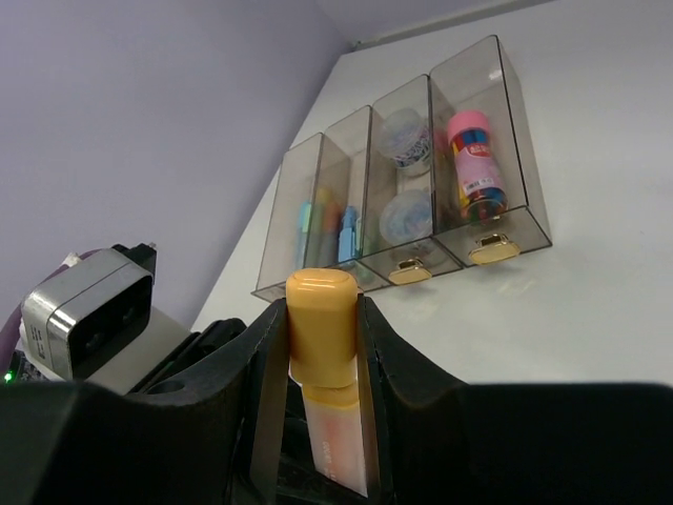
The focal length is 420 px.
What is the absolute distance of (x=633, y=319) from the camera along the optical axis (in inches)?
11.09

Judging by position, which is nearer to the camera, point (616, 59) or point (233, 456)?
point (233, 456)

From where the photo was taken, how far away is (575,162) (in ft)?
1.19

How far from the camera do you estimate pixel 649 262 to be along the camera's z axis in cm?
29.0

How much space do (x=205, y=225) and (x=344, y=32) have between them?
44.0cm

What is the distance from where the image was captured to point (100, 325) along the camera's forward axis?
0.16 meters

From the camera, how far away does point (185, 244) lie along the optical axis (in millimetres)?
674

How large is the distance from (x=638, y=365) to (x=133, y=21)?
0.69 m

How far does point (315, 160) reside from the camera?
57.2 centimetres

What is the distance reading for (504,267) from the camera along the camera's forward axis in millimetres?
363

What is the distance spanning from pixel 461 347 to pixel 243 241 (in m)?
0.44

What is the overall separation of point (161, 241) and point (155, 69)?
252 millimetres

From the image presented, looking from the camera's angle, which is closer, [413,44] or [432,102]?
[432,102]

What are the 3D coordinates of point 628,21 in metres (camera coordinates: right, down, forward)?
(0.275, -0.222, 0.390)

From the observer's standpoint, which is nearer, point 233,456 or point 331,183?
point 233,456

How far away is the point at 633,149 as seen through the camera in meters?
0.33

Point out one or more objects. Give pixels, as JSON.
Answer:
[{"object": "smoky clear four-compartment tray", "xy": [515, 137]}]

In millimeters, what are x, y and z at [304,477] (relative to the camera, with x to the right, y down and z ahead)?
(-14, 92, 172)
